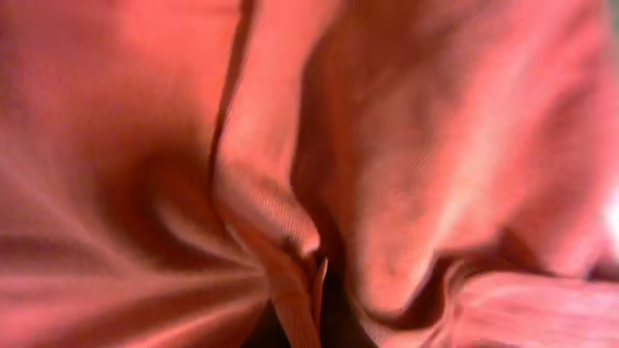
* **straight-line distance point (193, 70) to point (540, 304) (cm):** 14.4
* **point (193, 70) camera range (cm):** 8.2
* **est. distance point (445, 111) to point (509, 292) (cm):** 7.4
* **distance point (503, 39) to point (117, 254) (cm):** 12.3
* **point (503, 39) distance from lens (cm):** 8.3
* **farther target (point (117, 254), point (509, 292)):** point (509, 292)
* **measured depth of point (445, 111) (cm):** 8.6
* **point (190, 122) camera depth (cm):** 8.6
